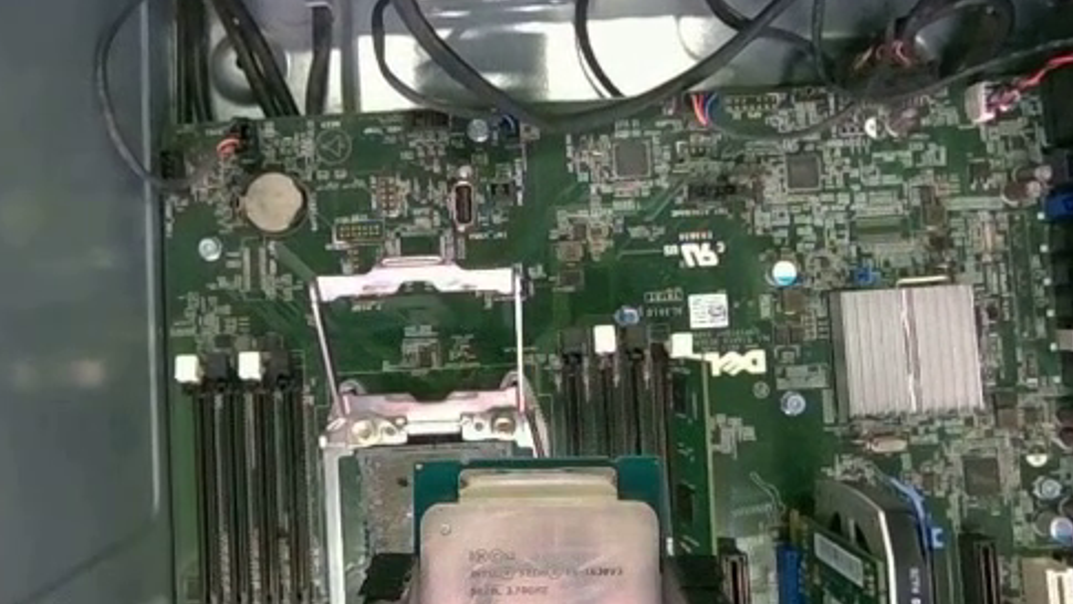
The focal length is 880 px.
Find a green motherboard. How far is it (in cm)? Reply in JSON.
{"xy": [684, 253], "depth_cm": 29.8}
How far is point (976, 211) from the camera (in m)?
0.297
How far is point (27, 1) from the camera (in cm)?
22.5
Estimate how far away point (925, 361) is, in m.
0.285
